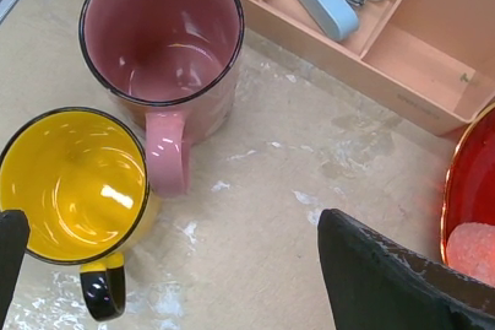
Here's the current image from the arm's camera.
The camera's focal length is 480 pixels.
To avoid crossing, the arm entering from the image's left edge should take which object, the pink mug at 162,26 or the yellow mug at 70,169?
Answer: The yellow mug.
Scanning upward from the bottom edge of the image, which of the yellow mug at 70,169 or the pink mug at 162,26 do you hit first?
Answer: The yellow mug.
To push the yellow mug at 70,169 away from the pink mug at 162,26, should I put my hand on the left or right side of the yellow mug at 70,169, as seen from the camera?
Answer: Right.
